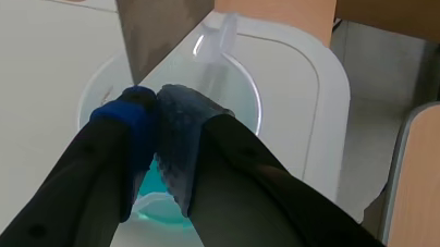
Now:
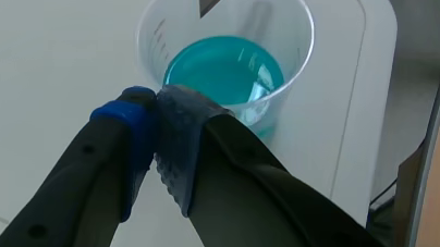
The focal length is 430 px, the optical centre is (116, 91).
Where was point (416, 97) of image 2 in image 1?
[377, 138]
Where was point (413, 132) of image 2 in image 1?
[377, 172]
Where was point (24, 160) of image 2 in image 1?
out of view
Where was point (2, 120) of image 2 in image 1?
out of view
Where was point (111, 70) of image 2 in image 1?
[61, 132]
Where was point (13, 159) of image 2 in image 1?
out of view
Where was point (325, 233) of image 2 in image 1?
on the gripper
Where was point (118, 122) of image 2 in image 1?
on the gripper
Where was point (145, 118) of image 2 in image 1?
on the gripper
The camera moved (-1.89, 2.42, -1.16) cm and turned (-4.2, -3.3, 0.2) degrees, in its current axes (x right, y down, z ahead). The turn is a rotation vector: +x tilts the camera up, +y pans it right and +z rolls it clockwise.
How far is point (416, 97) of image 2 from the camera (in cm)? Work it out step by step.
Same point in image 1: (377, 138)
Lens distortion: small
Corrected for the turn = (377, 138) rotated by (4.2, 3.3, -0.2) degrees = (411, 106)
Shift in y = 106 - 97 = 9 px, too small to triangulate
Depth by eye: about 110.7 cm
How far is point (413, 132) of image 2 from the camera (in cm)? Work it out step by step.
Same point in image 1: (377, 172)
Lens distortion: small
Corrected for the turn = (377, 172) rotated by (4.2, 3.3, -0.2) degrees = (409, 141)
Shift in y = 141 - 132 = 9 px, too small to triangulate
Depth by eye: about 107.0 cm
